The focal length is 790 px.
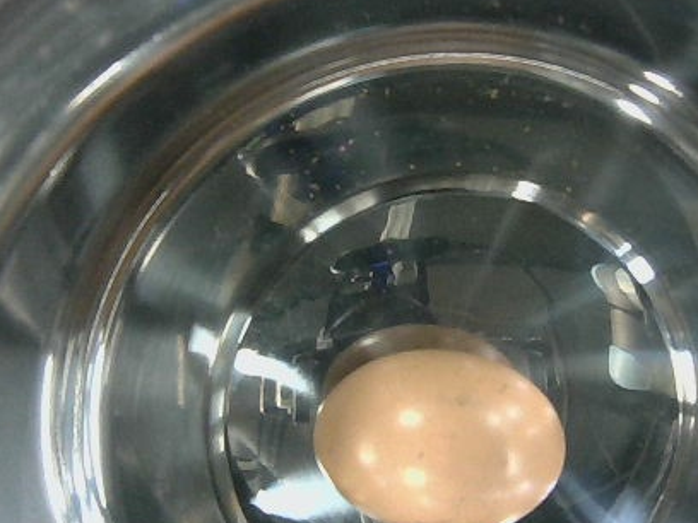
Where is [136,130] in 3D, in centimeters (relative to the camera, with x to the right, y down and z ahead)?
(-4.0, -2.5, 15.4)

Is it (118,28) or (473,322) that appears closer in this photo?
(118,28)

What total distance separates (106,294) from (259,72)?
0.198 feet

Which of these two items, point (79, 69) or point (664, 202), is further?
point (664, 202)

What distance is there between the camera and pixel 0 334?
153mm

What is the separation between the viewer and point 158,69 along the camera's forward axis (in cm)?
14.1

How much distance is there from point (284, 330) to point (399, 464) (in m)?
0.047

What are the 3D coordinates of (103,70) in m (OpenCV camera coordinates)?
(-0.039, -0.031, 0.132)

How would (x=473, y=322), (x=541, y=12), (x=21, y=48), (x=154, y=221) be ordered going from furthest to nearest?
(x=473, y=322) → (x=154, y=221) → (x=541, y=12) → (x=21, y=48)

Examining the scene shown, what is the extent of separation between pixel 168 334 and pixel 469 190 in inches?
3.28

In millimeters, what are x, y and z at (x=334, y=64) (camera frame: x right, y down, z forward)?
(-3, -43, 172)

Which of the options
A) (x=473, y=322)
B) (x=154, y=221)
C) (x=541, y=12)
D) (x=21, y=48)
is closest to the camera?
(x=21, y=48)

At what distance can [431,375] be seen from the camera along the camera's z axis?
188 mm

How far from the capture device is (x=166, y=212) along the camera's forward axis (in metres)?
0.183

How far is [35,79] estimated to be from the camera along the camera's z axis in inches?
4.93

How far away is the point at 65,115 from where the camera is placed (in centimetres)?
13.3

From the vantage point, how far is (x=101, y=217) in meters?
0.166

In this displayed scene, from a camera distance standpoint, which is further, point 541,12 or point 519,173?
point 519,173

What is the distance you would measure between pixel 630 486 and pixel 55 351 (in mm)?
152

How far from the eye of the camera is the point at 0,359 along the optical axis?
15.5 cm

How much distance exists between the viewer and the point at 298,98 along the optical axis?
0.588 feet

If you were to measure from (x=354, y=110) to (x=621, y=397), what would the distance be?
0.107 meters

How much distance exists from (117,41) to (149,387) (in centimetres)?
9.5
